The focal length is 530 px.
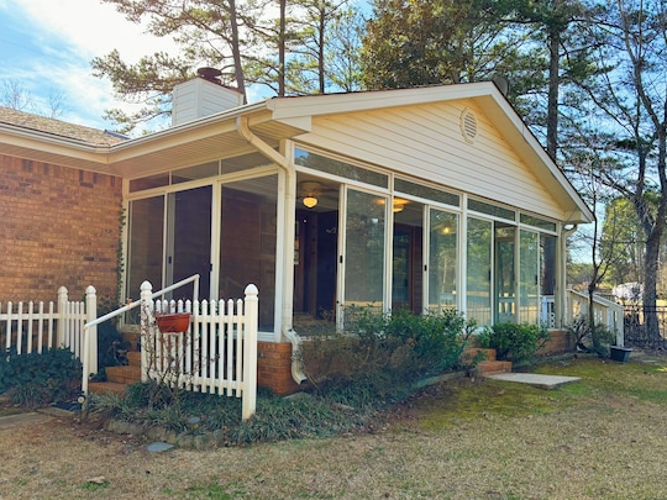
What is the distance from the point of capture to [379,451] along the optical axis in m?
4.25

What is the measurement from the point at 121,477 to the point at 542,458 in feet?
10.4

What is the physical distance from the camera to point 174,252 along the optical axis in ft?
23.9

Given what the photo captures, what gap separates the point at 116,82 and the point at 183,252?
11.0 m

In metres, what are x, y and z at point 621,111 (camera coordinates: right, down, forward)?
(8.04, -3.85, 14.91)

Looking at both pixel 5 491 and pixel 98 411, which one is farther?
pixel 98 411

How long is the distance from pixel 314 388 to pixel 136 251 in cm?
364

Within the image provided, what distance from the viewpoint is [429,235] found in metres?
8.16

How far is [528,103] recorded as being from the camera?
1636 centimetres

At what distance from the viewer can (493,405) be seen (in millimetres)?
5979

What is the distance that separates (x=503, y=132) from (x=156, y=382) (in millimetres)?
7477

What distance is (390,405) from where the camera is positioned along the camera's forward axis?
5708 mm

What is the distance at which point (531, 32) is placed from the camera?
52.0 ft

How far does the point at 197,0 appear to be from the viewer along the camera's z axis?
51.9ft

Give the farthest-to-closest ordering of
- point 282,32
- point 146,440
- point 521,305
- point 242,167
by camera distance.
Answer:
point 282,32, point 521,305, point 242,167, point 146,440

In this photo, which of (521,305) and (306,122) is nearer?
(306,122)

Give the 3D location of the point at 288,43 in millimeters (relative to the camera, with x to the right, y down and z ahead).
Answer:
(-1505, -6865, 17774)

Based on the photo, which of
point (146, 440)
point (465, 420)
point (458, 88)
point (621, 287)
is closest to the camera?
point (146, 440)

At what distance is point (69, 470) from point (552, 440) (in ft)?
12.9

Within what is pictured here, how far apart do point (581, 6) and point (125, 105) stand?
13.8m

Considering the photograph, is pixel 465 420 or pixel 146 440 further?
pixel 465 420

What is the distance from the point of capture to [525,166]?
34.1 ft

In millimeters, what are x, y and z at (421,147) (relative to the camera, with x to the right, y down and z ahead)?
(1301, -1508, 7842)
